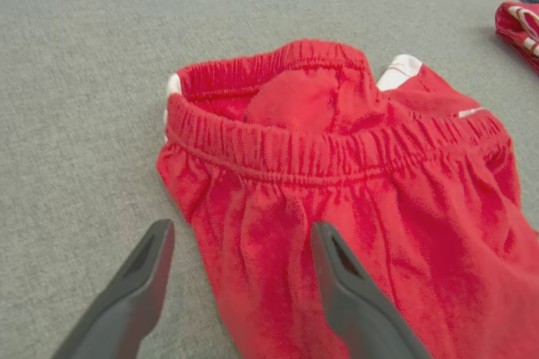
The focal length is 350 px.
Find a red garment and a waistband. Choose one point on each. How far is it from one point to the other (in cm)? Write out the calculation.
Red garment: at (300, 148), depth ≈ 11.6 cm
Waistband: at (263, 151), depth ≈ 11.8 cm
Difference in the image plane ≈ 1.2 cm
Depth difference = 11.8 − 11.6 = 0.2 cm
Total distance = √(difference in the image plane² + depth difference²) = √(1.2² + 0.2²) = 1.2 cm
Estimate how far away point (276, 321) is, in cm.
11.9
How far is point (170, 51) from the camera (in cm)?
20.9
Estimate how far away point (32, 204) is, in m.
0.146
